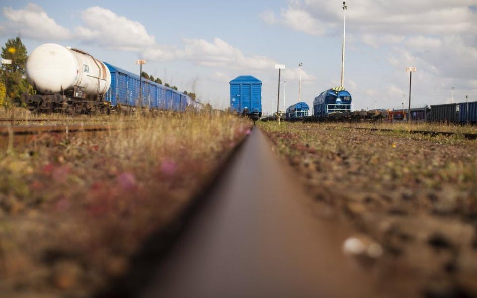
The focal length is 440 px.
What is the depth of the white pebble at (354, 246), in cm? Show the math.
Endpoints: (342, 246), (365, 246)
Actual size ≈ 10.5 cm
Size in the image = 365 - 342 = 23 px
Distance from the camera = focal length · actual size / size in the image = 440 · 10.5 / 23 = 200.9 cm
